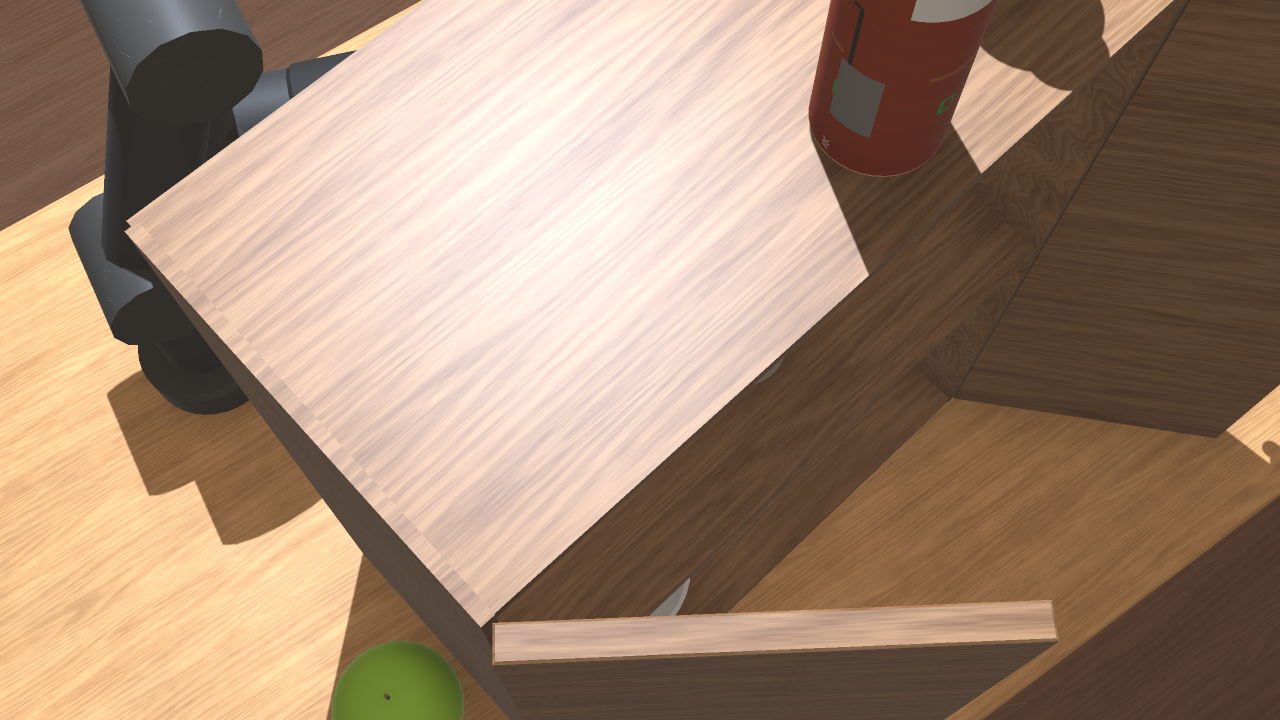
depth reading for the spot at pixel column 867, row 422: 99.5 cm
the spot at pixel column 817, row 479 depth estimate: 97.9 cm
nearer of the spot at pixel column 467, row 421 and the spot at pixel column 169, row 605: The spot at pixel column 467, row 421
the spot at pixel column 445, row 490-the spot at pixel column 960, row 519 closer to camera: The spot at pixel column 445, row 490
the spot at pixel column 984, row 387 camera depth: 97.8 cm
